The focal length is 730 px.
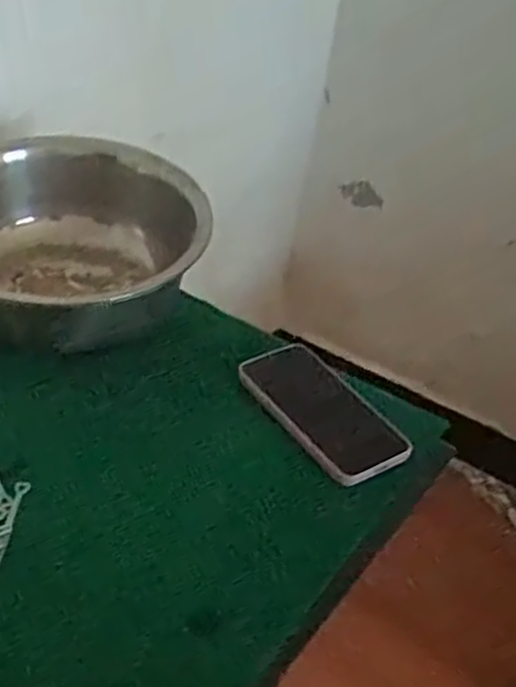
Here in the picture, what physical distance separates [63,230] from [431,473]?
441 millimetres

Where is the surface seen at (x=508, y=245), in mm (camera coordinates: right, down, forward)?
(413, -149, 1357)

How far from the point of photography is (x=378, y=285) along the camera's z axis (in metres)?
1.759

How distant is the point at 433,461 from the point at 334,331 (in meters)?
1.304

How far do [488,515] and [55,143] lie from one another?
1.256 m

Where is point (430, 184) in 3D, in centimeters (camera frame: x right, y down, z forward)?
(31.2, -27.7, 150.8)

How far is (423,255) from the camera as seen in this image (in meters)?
1.616

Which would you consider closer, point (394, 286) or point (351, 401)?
point (351, 401)

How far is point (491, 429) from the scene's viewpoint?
1601 mm

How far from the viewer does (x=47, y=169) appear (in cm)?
69.5

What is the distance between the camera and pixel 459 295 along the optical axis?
1529mm

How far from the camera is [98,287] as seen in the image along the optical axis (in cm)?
76.3

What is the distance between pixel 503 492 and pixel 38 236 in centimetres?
118.4

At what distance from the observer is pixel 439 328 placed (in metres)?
1.621

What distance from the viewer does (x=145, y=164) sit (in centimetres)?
74.2

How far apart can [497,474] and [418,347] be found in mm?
327

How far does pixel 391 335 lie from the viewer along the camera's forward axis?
1.767m

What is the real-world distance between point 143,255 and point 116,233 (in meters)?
0.033

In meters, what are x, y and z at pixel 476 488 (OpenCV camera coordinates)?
(0.470, 0.321, 1.615)
